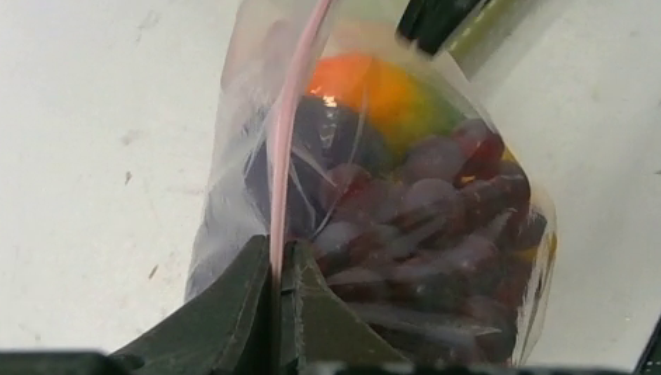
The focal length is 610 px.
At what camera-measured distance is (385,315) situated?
0.161 m

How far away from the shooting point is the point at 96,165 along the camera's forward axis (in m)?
0.554

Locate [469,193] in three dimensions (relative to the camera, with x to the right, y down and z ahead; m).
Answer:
(0.043, 0.002, 0.194)

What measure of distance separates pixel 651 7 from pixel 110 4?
0.487 metres

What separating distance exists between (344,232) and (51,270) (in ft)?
1.475

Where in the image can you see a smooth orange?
[369, 90]

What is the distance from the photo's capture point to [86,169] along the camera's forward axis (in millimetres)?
556

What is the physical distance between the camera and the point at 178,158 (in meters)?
0.532

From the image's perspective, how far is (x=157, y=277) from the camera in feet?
1.657

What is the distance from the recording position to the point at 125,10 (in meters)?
0.596

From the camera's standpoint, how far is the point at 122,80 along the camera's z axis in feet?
1.876

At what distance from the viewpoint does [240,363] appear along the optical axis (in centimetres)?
7.8

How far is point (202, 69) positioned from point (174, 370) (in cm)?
50.6

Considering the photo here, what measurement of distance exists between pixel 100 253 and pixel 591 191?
0.401 meters

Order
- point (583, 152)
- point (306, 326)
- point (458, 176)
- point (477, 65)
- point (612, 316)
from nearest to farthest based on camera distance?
point (306, 326)
point (458, 176)
point (612, 316)
point (583, 152)
point (477, 65)

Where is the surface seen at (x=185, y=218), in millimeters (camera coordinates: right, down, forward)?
(-124, 26, 514)

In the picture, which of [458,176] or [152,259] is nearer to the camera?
[458,176]

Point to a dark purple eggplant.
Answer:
(327, 139)

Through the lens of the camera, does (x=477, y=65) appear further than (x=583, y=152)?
Yes

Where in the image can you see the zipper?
(281,139)
